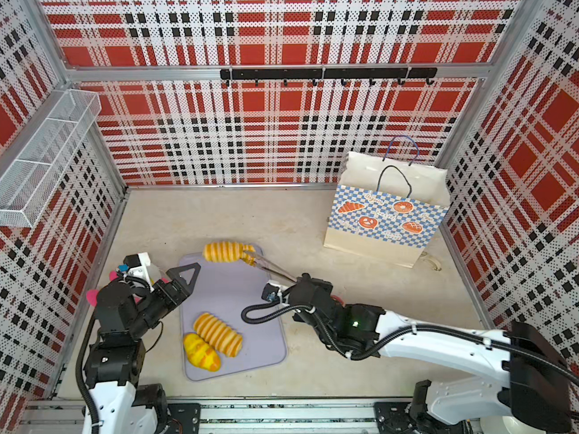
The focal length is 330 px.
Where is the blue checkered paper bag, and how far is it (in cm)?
(387, 207), 86.5 cm
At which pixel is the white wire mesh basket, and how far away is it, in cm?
(19, 199), 69.2 cm
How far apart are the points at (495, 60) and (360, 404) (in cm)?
95.9
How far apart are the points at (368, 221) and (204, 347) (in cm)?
55.7
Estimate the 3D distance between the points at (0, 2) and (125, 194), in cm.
66.2
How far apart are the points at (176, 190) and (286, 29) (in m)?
0.687
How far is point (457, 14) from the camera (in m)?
0.819
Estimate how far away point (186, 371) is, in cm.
81.8
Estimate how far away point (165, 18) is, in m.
0.820
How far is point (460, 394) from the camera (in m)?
0.565
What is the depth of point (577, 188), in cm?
69.2
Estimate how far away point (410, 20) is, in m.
0.825
